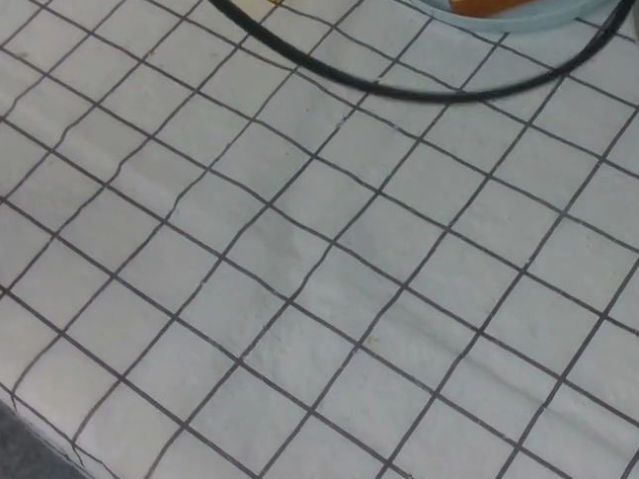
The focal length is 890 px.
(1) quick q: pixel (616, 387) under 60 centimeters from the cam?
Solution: yes
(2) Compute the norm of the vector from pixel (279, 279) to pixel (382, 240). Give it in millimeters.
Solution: 59
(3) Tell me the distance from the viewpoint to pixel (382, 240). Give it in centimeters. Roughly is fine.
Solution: 49
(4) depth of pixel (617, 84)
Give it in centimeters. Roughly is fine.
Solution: 49
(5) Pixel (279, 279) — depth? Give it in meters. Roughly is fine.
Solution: 0.49
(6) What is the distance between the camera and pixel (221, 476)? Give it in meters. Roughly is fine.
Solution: 0.45
